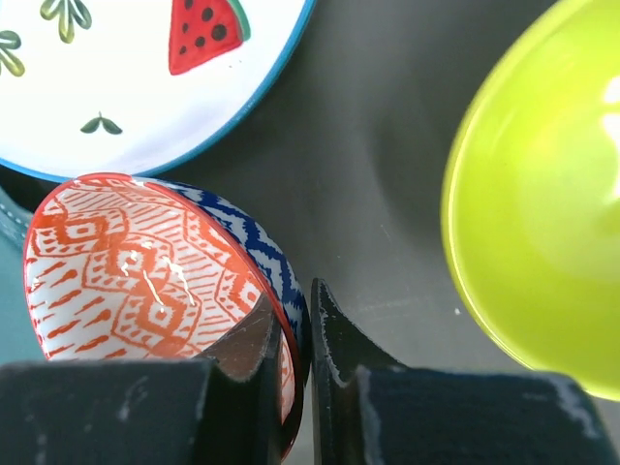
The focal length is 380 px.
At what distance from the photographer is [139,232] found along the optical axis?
151 mm

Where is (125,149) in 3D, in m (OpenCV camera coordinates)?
(-0.077, -0.036, 0.158)

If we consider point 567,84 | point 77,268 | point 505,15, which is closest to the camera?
point 567,84

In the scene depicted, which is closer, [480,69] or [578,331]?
[578,331]

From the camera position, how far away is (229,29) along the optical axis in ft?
0.457

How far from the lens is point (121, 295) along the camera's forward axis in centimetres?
15.8

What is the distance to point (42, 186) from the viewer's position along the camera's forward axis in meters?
0.183

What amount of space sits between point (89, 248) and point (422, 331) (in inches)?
5.77

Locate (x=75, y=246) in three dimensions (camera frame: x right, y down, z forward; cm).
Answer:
(-9.2, 0.4, 14.7)

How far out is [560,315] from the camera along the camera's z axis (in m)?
0.119

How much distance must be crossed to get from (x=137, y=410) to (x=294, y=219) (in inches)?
5.43

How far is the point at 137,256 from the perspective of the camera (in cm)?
15.5

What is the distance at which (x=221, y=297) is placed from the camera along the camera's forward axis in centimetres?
16.0

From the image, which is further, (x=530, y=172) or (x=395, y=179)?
(x=395, y=179)

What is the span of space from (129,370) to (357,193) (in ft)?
0.439

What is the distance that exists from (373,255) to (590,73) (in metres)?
0.096

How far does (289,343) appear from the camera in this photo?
0.106m

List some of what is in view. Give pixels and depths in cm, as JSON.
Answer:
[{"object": "pink patterned bowl", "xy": [146, 272], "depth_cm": 15.8}, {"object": "lime-green bowl", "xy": [542, 214], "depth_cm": 12.9}]
